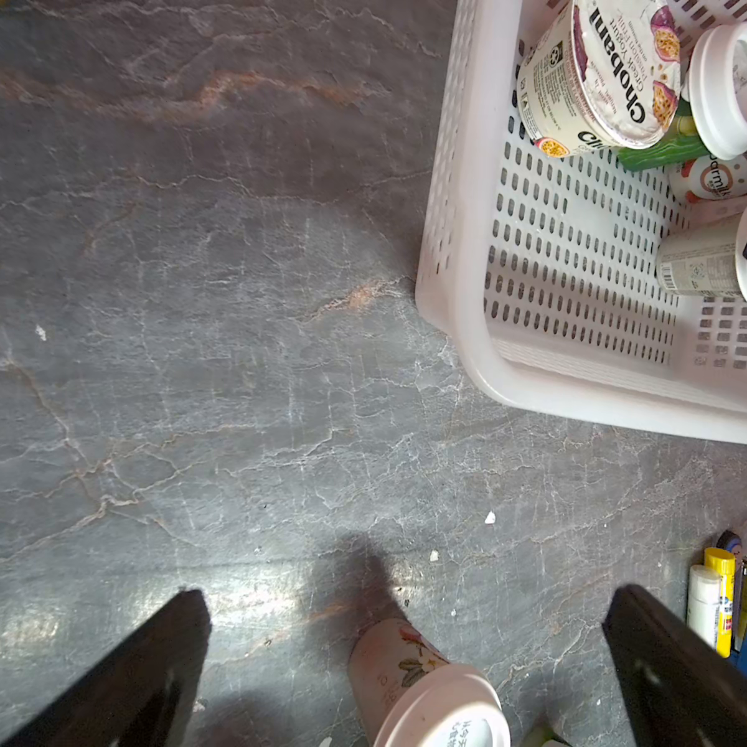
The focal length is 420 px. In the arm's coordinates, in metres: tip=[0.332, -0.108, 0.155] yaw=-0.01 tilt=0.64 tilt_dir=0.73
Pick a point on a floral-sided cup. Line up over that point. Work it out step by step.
Floral-sided cup: at (416, 686)
Where the gripper would land: (276, 458)
Gap right in the picture ≈ 0.049 m
Gap up in the picture ≈ -0.094 m
Picture right, in the arm's axes = (cos(yaw), sin(yaw)) = (cos(-0.01), sin(-0.01)) = (1.000, -0.010)
Picture up, in the arm's axes = (-sin(yaw), cos(yaw)) = (0.010, 1.000)
Move = gap right × picture right + gap up × picture up = 0.049 × (1.000, -0.010) + (-0.094) × (0.010, 1.000) = (0.048, -0.094) m
Goal = tip + move = (0.332, -0.108) + (0.048, -0.094) = (0.380, -0.202) m
Distance to move = √(0.048² + (-0.094)²) = 0.106 m
Lined up before moving (within 0.02 m)? 0.106 ≥ 0.02, so no
